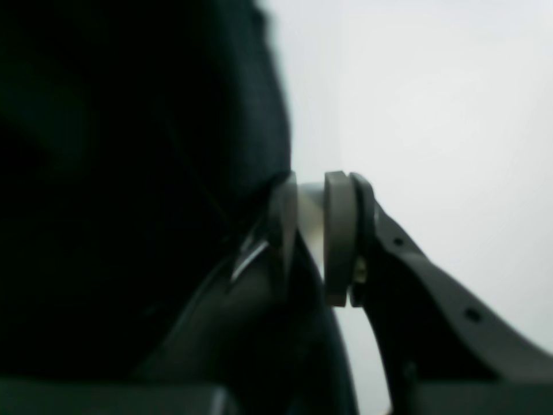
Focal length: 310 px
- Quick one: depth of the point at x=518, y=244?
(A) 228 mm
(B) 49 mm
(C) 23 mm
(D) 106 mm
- (D)
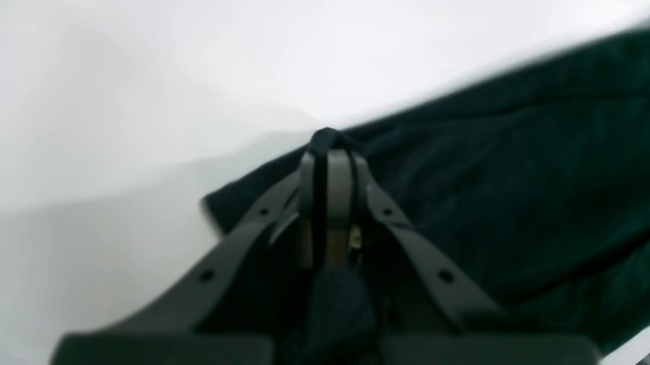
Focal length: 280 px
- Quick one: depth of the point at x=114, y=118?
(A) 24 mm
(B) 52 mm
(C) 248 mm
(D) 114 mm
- (D)
